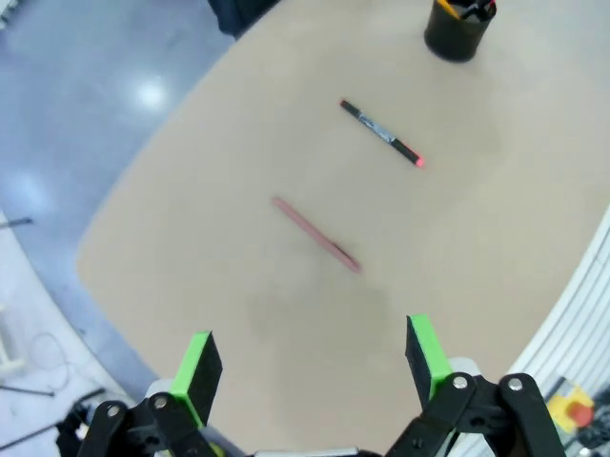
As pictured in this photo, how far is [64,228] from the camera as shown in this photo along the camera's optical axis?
5.205ft

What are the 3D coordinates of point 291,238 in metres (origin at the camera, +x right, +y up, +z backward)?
(-0.020, -0.005, -0.430)

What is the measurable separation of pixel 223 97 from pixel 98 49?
1.937 metres

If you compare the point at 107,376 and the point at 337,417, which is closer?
the point at 337,417

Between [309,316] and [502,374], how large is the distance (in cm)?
27.0

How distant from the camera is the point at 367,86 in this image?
43.4cm

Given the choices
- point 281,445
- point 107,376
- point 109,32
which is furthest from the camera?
point 109,32

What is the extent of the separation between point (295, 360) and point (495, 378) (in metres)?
0.264

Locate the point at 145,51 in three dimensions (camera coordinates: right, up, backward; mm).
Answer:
(-901, 1018, -1591)

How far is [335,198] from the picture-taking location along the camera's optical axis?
16.81 inches

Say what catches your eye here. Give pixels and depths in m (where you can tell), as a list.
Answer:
- reddish-brown pen (315, 235): 0.422 m
- black mesh pen holder (458, 28)

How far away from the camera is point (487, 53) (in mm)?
414

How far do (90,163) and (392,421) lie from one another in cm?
185.9

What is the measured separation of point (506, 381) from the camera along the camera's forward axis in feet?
0.289

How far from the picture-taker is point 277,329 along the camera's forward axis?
0.423 meters

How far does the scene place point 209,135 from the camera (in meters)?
0.458

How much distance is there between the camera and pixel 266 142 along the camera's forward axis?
1.462 feet

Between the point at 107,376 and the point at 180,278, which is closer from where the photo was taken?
the point at 180,278
